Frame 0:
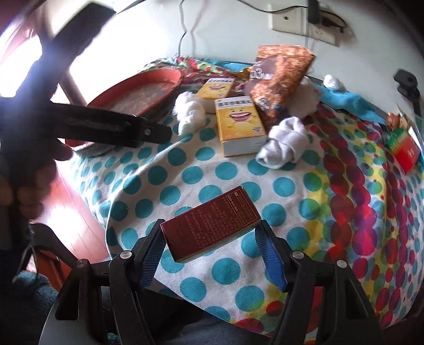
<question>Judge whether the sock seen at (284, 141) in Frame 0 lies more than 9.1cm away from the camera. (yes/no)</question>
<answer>Yes</answer>
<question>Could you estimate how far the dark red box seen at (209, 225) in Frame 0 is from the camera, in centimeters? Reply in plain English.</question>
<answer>The dark red box seen at (209, 225) in Frame 0 has a depth from the camera of 10cm.</answer>
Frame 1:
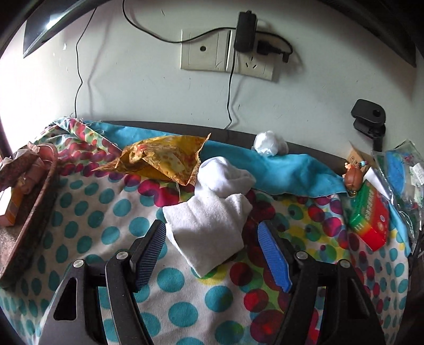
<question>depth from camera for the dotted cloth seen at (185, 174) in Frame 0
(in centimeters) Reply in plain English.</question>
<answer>The dotted cloth seen at (185, 174) in Frame 0 sits 19cm from the camera.</answer>
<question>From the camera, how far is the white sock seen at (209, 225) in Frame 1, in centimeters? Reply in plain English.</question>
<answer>The photo places the white sock seen at (209, 225) in Frame 1 at a depth of 12cm.</answer>
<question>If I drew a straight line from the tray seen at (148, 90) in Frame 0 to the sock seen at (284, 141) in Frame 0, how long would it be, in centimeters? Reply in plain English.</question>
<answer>The direct distance between the tray seen at (148, 90) in Frame 0 and the sock seen at (284, 141) in Frame 0 works out to 37cm.</answer>
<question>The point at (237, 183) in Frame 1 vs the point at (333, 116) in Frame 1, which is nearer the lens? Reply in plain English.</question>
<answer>The point at (237, 183) in Frame 1 and the point at (333, 116) in Frame 1 differ in depth, and the closer of them is the point at (237, 183) in Frame 1.</answer>
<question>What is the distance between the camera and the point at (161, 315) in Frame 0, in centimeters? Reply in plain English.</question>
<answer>Measured from the camera, the point at (161, 315) in Frame 0 is 18cm away.</answer>
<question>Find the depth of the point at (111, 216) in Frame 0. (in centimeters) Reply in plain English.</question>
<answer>Seen from the camera, the point at (111, 216) in Frame 0 lies at a depth of 16cm.</answer>
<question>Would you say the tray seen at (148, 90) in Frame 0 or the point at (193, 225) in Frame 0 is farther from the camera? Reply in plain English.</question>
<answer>Comparing how far the tray seen at (148, 90) in Frame 0 and the point at (193, 225) in Frame 0 are from the camera, the farther is the tray seen at (148, 90) in Frame 0.</answer>
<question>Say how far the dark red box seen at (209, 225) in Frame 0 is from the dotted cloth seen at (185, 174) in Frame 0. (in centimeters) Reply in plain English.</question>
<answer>The Euclidean distance from the dark red box seen at (209, 225) in Frame 0 to the dotted cloth seen at (185, 174) in Frame 0 measures 10cm.</answer>
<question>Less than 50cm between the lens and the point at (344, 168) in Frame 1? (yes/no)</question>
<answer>Yes</answer>
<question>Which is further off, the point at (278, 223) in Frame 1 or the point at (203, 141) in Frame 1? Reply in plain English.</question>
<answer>Looking at the point at (278, 223) in Frame 1 and the point at (203, 141) in Frame 1, the one further back is the point at (203, 141) in Frame 1.</answer>
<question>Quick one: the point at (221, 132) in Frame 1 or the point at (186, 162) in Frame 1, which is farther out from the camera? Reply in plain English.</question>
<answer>From the camera's viewpoint, the farther of the point at (186, 162) in Frame 1 and the point at (221, 132) in Frame 1 is the point at (221, 132) in Frame 1.</answer>
